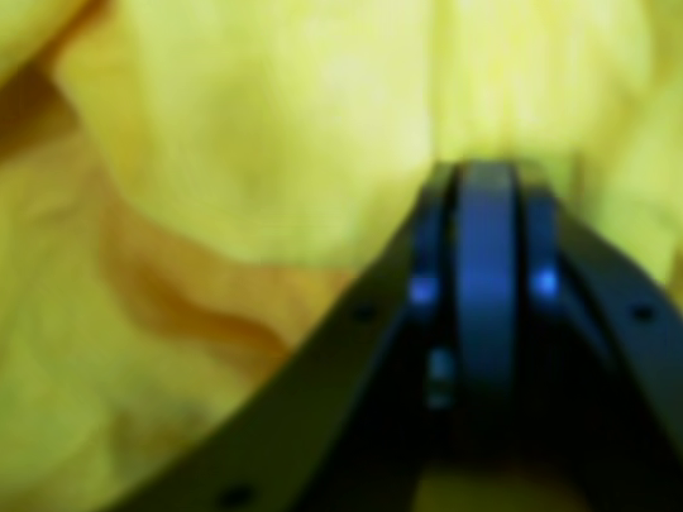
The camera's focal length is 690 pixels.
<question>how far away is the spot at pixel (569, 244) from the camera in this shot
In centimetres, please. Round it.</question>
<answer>Around 9 centimetres</answer>
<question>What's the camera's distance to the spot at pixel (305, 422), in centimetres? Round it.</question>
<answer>Around 7 centimetres</answer>
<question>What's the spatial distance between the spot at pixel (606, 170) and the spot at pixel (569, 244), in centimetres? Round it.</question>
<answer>Around 3 centimetres</answer>
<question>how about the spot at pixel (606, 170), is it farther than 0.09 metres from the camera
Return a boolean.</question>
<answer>True</answer>
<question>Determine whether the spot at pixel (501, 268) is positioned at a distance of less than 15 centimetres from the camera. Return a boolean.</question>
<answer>True</answer>
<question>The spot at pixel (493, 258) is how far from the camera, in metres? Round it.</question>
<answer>Around 0.09 metres</answer>
